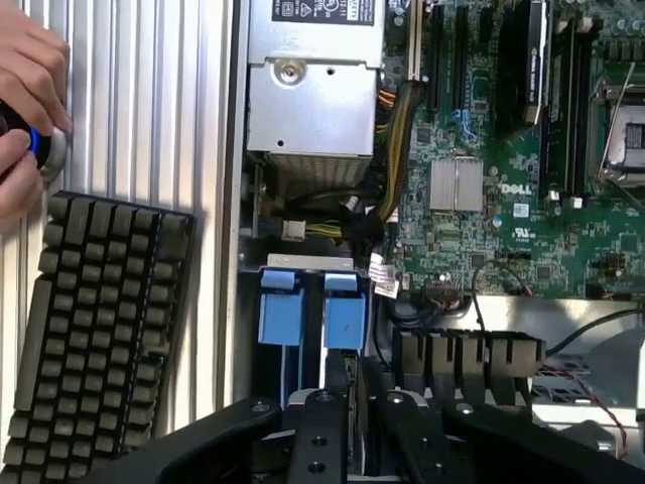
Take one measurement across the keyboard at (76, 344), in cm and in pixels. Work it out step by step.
Physical size ≈ 12.0 cm
Opposite edges: (26, 336), (167, 361)
Apparent size = sqrt((167 - 26)^2 + (361 - 336)^2) = 143 px
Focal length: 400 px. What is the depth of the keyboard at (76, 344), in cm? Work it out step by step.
Depth = focal length * physical size / apparent size = 400 * 12.0 / 143 = 33.6 cm
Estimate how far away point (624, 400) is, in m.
0.27
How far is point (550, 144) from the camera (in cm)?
33.1
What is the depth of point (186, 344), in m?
0.36
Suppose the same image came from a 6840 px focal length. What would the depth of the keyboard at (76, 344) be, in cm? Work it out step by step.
Depth = focal length * physical size / apparent size = 6840 * 12.0 / 143 = 574.0 cm
